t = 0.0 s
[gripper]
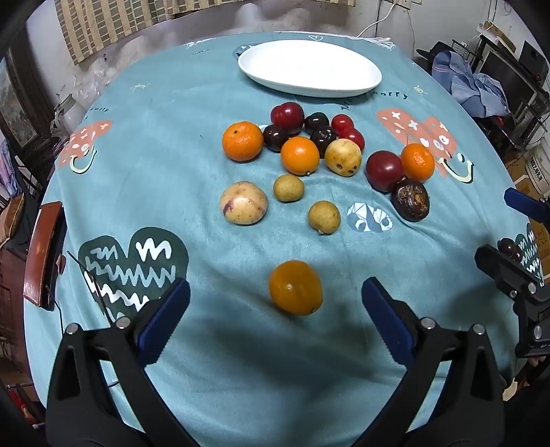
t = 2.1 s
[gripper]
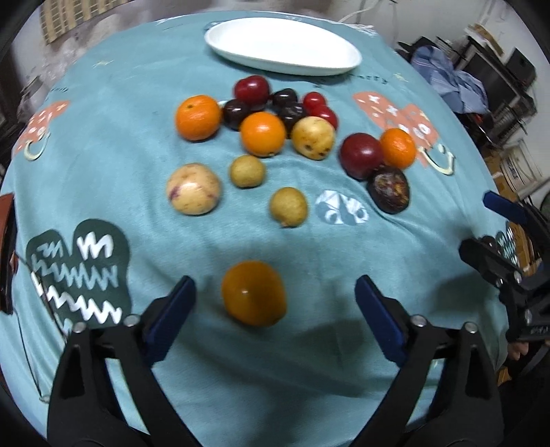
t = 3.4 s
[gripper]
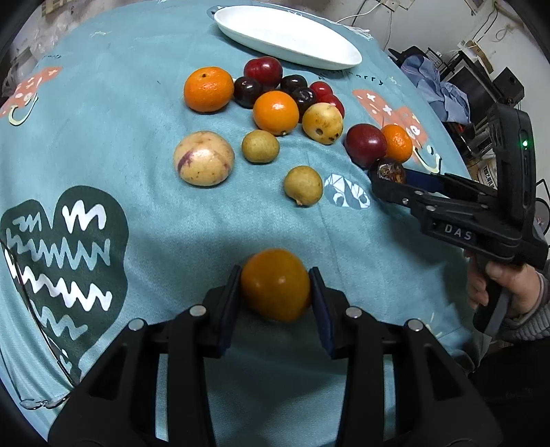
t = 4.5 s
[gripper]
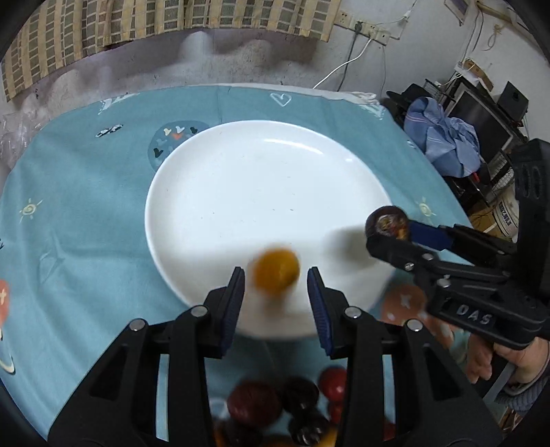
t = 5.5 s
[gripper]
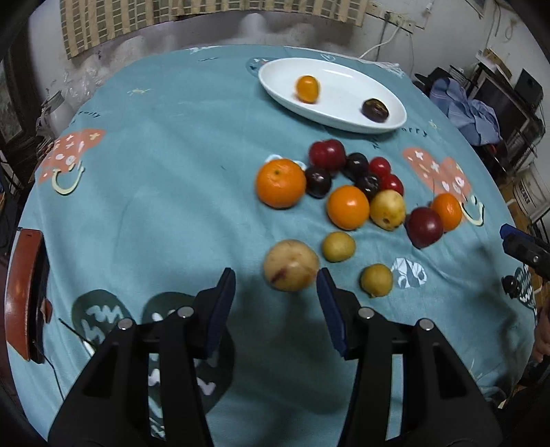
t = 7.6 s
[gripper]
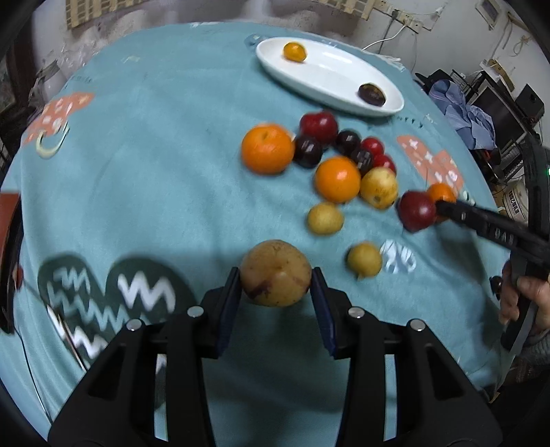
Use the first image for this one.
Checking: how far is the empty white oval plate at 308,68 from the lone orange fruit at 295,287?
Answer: 38.1 cm
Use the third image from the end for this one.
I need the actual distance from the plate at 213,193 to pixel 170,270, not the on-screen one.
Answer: 10.1 cm
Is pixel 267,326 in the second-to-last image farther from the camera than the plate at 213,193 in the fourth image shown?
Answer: No
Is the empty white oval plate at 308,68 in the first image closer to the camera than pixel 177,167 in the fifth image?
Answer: No
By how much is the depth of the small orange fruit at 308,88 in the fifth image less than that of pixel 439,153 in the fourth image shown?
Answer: 40.8 cm
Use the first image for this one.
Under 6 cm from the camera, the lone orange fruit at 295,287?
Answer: No
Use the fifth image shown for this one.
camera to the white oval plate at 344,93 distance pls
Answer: 32.7 cm
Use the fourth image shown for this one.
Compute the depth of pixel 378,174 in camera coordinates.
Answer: 28.1 cm
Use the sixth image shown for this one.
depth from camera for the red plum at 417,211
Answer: 16.2 cm
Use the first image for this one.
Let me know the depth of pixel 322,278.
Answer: 16.8 cm
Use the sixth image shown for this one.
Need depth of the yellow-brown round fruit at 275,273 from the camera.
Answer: 10.3 cm
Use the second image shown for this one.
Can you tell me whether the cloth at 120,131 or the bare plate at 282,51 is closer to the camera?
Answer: The cloth
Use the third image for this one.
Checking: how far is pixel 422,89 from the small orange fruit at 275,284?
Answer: 116.3 cm
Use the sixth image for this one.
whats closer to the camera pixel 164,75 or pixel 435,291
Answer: Pixel 435,291
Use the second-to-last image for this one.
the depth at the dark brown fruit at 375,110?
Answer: 27.1 cm
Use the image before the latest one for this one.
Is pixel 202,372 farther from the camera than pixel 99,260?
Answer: No
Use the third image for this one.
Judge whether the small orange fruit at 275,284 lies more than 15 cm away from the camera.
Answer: No
